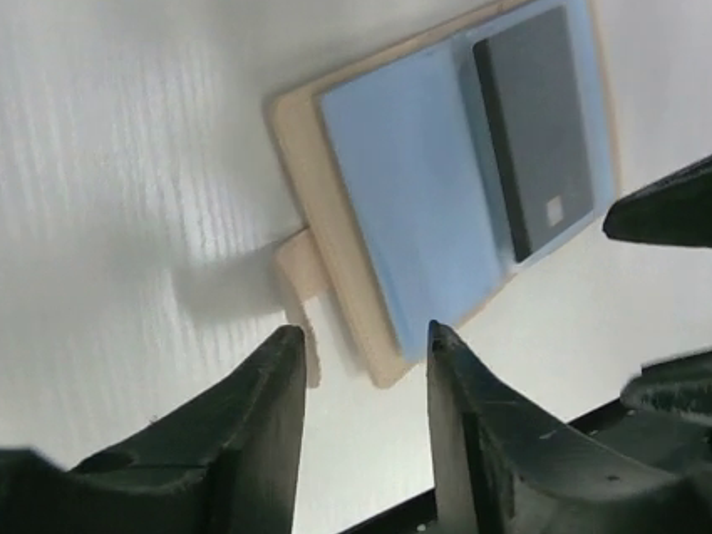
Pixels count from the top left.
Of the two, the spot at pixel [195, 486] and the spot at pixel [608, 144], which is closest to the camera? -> the spot at pixel [195, 486]
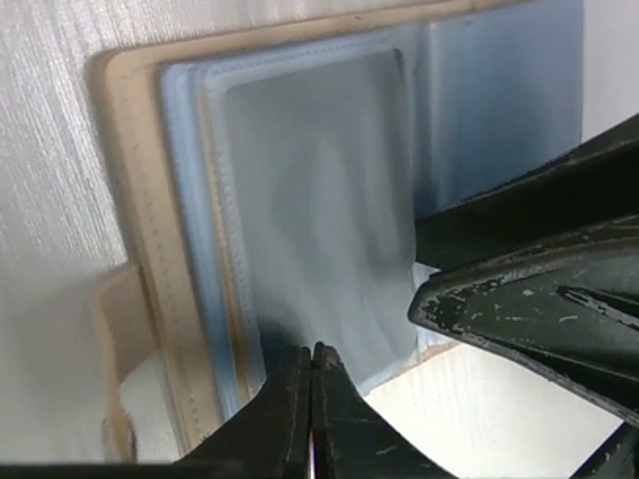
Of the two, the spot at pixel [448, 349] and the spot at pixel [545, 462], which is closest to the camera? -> the spot at pixel [448, 349]
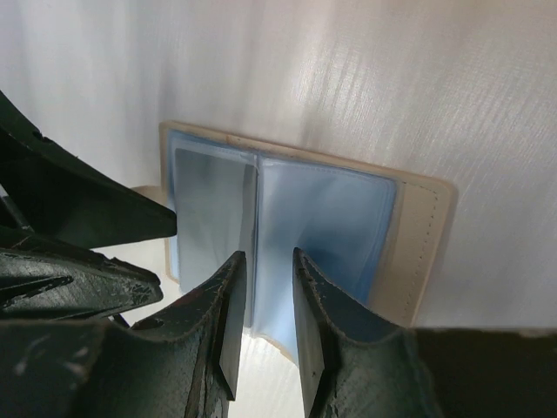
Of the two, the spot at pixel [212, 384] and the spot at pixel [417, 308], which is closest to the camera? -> the spot at pixel [212, 384]
